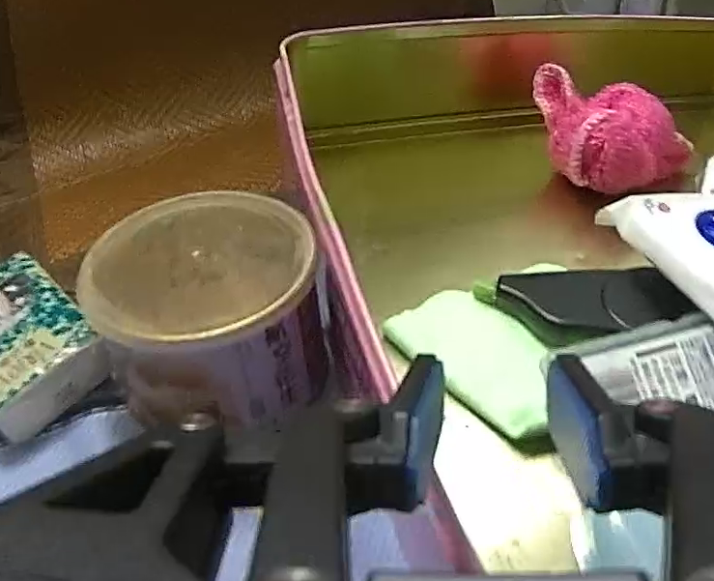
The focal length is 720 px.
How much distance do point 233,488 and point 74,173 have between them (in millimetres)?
345

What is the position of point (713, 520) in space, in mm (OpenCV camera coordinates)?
(37, 26, 68)

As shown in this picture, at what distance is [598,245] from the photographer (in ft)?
1.07

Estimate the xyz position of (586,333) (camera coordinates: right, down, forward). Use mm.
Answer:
(86, 17, 262)

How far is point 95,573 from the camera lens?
6.6cm

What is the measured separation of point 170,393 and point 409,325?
0.10 meters

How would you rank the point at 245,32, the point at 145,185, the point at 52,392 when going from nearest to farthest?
the point at 52,392, the point at 145,185, the point at 245,32

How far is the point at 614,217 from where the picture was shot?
28.6 centimetres

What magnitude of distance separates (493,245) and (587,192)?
0.07m

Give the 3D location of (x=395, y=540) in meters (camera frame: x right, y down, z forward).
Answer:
(0.010, 0.079, 0.217)

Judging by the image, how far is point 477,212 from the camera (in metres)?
0.35

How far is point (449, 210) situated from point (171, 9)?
0.21 m

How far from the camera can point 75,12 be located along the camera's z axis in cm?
37.5

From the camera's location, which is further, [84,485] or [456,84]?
[456,84]

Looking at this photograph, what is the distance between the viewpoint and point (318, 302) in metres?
0.25

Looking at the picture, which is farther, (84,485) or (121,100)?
(121,100)

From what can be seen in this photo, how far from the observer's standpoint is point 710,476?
7.8 centimetres

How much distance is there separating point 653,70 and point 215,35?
27.4cm

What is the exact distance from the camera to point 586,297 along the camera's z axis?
0.27 metres

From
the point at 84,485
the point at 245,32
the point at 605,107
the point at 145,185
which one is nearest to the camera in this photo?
the point at 84,485

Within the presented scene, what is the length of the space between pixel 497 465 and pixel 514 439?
1.2cm

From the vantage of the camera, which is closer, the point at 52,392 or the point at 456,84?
the point at 52,392

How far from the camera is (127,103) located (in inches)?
16.30
